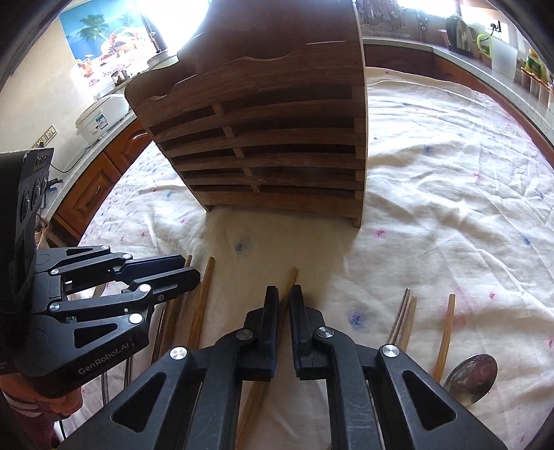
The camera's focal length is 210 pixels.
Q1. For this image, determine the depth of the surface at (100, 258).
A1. I'd estimate 11.3 centimetres.

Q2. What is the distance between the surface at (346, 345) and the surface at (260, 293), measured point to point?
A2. I'd say 7.2 centimetres.

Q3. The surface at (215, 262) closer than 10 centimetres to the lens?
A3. nope

